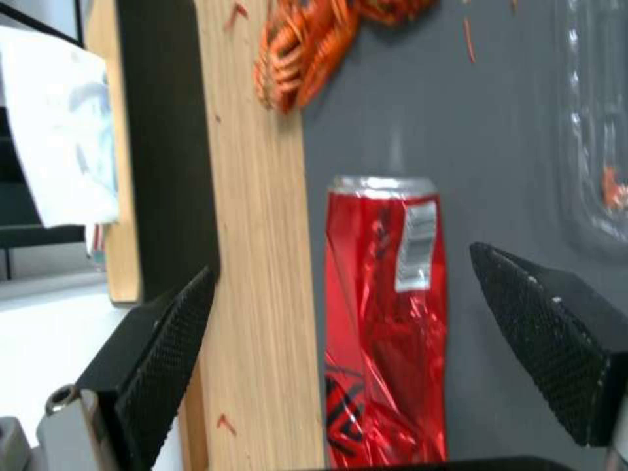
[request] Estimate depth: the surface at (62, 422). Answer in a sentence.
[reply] Its depth is about 2.5 inches.
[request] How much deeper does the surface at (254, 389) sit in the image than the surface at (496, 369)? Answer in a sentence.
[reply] I'd say 5.8 inches.
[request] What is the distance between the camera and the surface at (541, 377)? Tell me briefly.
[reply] Close to 3.4 inches.
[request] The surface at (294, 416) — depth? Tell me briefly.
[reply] Estimated at 11.2 inches.
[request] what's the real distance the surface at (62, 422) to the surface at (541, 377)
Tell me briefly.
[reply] ~4.5 inches
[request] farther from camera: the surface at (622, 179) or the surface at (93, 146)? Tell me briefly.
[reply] Probably the surface at (93, 146).
